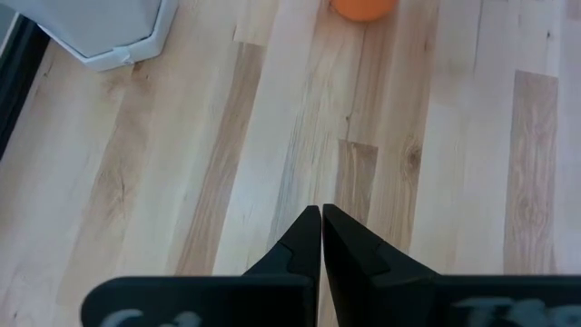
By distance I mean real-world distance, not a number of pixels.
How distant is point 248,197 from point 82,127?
0.18 m

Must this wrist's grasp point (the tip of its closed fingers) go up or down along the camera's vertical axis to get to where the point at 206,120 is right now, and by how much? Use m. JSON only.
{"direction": "up", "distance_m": 0.065}

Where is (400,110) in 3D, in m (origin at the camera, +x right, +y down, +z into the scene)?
(0.111, -0.058, 0.303)

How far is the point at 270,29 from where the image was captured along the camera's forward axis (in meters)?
0.32

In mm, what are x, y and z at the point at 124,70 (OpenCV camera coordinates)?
(-179, -102, 309)

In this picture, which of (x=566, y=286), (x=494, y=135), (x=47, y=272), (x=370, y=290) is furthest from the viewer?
(x=494, y=135)

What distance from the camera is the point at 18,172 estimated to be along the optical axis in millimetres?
279

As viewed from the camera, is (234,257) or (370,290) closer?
(370,290)

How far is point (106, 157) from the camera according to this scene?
28.5 cm

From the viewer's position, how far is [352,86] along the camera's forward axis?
0.31m

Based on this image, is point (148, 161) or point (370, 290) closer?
point (370, 290)

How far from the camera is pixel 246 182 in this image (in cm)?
28.2

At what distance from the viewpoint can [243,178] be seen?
0.926 feet

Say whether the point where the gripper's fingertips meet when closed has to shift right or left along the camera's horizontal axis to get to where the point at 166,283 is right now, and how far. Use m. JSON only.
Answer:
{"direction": "left", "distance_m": 0.025}

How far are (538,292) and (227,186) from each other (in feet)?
0.86

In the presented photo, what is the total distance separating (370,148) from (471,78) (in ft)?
0.45

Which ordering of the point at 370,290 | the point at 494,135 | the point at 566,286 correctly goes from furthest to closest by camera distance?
the point at 494,135 > the point at 370,290 > the point at 566,286

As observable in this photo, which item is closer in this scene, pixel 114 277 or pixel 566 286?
pixel 566 286

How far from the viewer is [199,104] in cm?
30.0

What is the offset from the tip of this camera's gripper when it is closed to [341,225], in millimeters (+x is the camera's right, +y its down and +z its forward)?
(4, -2, -24)

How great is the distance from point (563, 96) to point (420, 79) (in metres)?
0.15

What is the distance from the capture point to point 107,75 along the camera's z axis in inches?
12.09

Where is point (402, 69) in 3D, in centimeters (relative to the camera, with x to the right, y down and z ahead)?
(11.7, -10.3, 31.3)

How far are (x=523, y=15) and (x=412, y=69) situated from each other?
0.492ft

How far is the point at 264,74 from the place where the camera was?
0.31 m

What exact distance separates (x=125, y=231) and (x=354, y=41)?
29.9 centimetres

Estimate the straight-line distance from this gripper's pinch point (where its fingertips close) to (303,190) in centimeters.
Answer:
17.1
